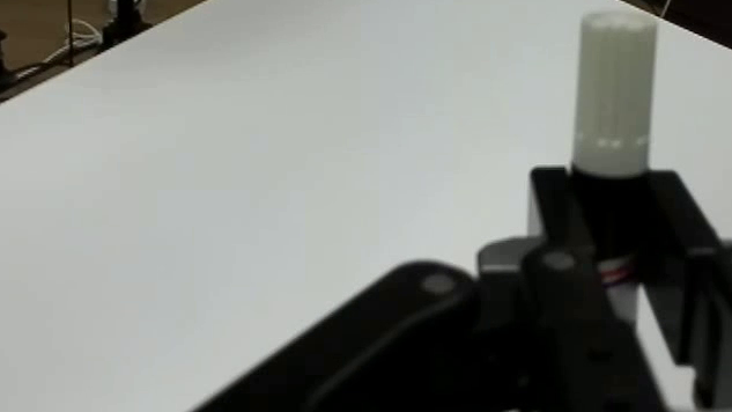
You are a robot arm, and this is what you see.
Of pixel [540, 254] and pixel [557, 348], the camera is farther from pixel [540, 254].
From the camera's viewpoint, the closer of pixel [555, 236] and pixel [309, 274] is pixel [555, 236].
From the lens, pixel [359, 76] is about 611 mm away.
The distance from the camera to pixel [80, 145] is 522 mm.
Pixel [97, 112] lies at roughly 546 mm from the camera.
distance from pixel [540, 254] to pixel [555, 236] is roughly 11 mm
